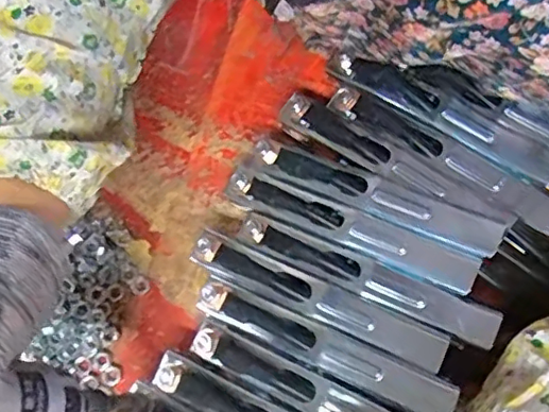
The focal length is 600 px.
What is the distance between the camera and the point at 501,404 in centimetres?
28.1

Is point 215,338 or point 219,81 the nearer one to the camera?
point 215,338

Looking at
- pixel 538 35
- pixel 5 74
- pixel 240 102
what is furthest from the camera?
pixel 240 102

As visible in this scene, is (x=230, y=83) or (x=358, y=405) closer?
(x=358, y=405)

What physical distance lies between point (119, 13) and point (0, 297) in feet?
0.562

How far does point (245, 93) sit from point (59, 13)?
0.170 metres

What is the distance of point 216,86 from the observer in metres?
0.451

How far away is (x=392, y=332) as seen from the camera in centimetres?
34.1

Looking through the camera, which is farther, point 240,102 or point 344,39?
point 240,102

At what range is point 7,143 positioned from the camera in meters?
0.269

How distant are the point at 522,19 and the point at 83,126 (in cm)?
21.2

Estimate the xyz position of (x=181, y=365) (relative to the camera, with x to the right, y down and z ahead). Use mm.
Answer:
(-57, 98, 369)

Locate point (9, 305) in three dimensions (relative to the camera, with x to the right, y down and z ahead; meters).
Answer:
(-0.103, 0.039, 0.236)

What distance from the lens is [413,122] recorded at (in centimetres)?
37.6

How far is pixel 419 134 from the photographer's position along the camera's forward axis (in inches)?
14.72

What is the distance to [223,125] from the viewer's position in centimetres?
44.4

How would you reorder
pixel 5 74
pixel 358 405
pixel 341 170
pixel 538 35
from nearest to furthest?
pixel 538 35 < pixel 5 74 < pixel 358 405 < pixel 341 170

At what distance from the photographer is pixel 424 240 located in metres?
0.346

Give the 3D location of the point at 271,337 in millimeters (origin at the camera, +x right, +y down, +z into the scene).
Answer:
(-2, 77, 353)

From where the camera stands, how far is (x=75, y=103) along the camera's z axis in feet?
0.990

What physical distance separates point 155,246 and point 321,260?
126 millimetres

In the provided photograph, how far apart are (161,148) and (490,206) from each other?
0.754ft

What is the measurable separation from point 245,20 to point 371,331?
25.4cm
